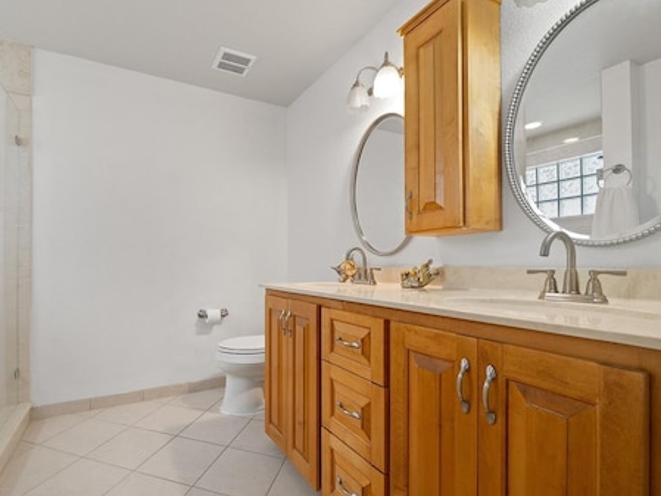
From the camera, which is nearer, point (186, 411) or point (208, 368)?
point (186, 411)

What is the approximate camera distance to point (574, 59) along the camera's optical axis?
130 centimetres

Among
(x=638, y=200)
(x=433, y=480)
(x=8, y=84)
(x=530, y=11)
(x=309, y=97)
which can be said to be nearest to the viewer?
(x=433, y=480)

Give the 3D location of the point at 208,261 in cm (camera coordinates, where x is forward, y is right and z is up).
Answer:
(252, -95, -11)

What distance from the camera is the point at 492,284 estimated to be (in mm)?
1433

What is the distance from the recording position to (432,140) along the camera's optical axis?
1466mm

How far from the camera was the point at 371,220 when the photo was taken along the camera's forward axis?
81.0 inches

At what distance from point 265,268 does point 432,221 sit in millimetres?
1666

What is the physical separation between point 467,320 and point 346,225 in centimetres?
152

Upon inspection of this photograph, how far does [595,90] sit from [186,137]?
2.26 m

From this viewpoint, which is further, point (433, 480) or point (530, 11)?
point (530, 11)

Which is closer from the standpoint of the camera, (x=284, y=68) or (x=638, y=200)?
(x=638, y=200)

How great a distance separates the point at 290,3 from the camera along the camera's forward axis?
6.05 feet

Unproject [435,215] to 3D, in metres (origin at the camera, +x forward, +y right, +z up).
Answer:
(1.44, 0.38, 0.12)

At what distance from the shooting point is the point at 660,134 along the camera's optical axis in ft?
3.64

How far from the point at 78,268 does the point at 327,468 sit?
75.7 inches

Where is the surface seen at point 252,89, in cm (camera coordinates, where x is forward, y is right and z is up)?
(264, -62, 120)

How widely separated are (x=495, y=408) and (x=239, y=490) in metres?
1.16

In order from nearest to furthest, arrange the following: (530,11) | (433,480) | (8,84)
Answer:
(433,480) → (530,11) → (8,84)

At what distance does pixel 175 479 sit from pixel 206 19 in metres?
2.33

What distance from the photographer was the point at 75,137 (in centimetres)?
204

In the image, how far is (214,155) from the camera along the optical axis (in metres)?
2.59

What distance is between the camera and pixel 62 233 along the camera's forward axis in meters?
1.96
